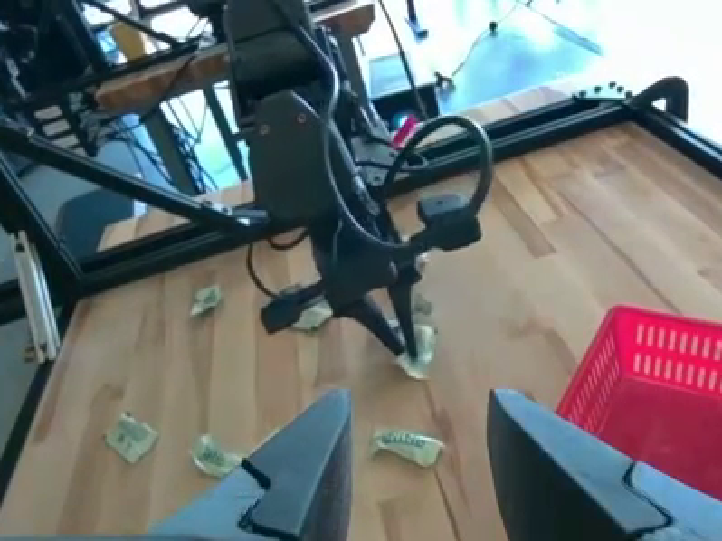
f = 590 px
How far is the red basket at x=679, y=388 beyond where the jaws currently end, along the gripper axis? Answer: Around 0.274 m.
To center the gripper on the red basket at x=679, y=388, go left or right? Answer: Right.
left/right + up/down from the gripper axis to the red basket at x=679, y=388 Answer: Right: 0.201 m, then down: 0.134 m.
